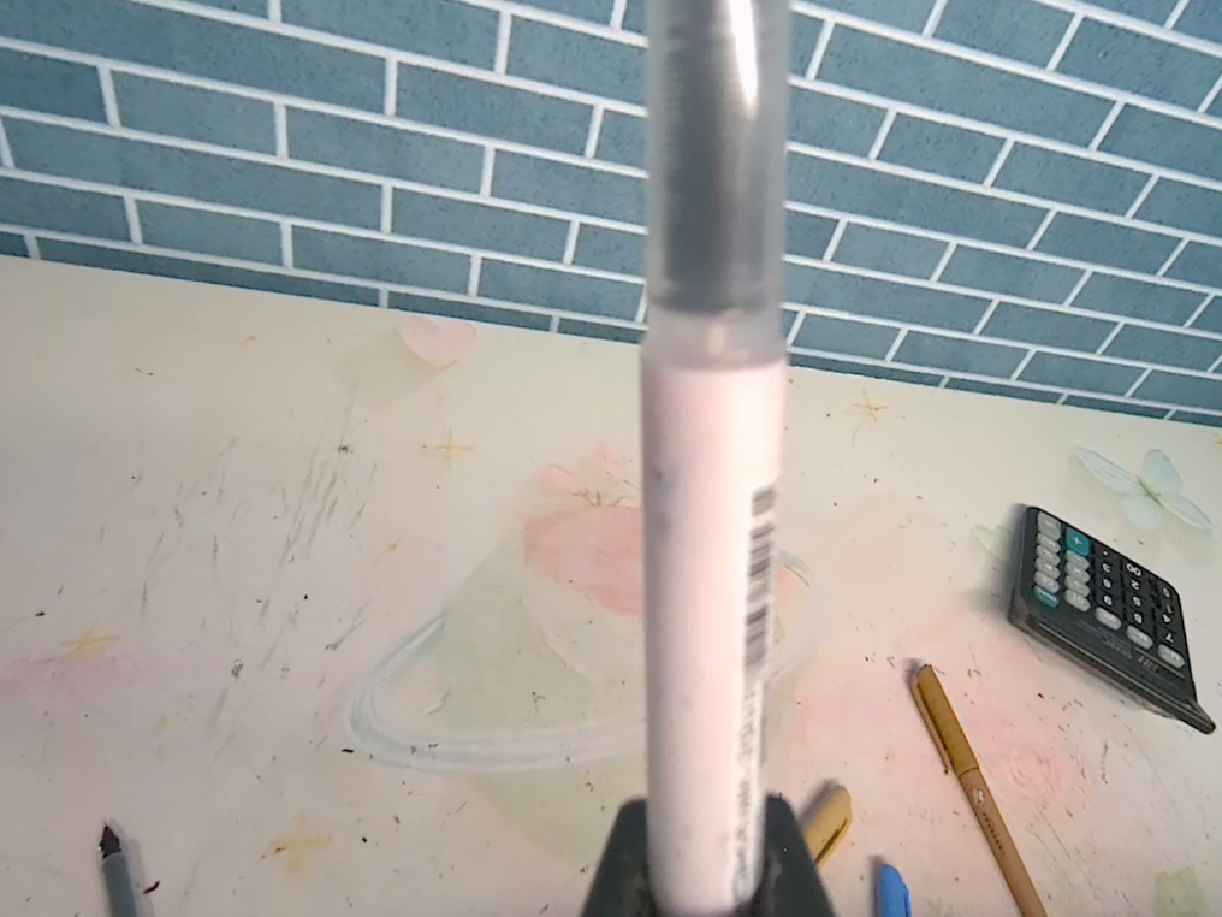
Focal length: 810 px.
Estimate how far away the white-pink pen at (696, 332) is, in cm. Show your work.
Real size ≈ 1.1 cm
Edge pixels: (646, 332), (781, 333)
Size in pixels = √((781 - 646)² + (333 - 332)²) = 135 px
Distance from the camera = focal length · real size / size in pixels = 810 · 1.1 / 135 = 6.6 cm
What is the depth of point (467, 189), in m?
0.54
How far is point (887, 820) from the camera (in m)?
0.42
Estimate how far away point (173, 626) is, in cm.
39.1
